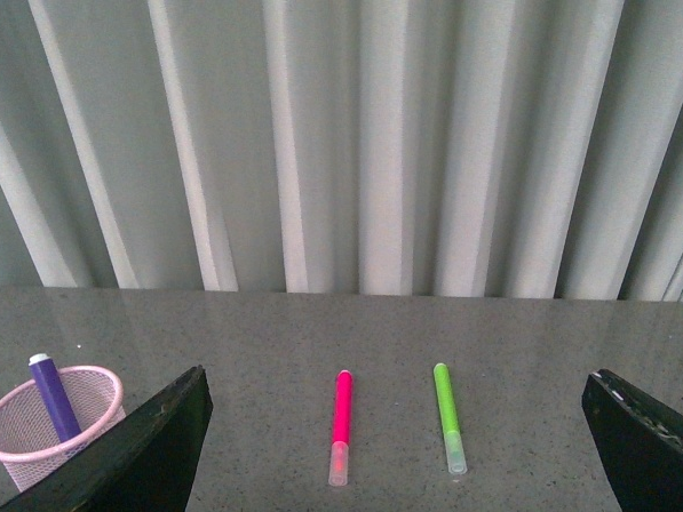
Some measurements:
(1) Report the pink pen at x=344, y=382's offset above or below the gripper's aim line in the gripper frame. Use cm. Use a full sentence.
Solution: In the tool frame, the up-or-down offset from the tool line to the pink pen at x=344, y=382 is 25.5 centimetres down.
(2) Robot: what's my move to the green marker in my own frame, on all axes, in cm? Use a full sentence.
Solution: The end effector reaches the green marker with its fingertips after moving 8.1 centimetres to the right, 25.6 centimetres down and 21.0 centimetres forward.
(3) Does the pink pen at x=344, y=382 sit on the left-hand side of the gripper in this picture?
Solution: Yes.
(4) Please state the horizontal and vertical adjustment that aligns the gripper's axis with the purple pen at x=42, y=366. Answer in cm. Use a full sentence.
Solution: The alignment correction needed for the purple pen at x=42, y=366 in the gripper's own frame is 23.6 centimetres to the left and 15.2 centimetres down.
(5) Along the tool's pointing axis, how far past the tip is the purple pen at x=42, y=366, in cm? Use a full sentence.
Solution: Along the tool axis, the purple pen at x=42, y=366 sits beyond the tool tip by 17.9 centimetres.
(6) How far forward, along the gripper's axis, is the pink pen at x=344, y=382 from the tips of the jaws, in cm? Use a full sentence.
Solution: The forward distance from the fingertips along the gripper's pointing direction to the pink pen at x=344, y=382 is 27.6 centimetres.
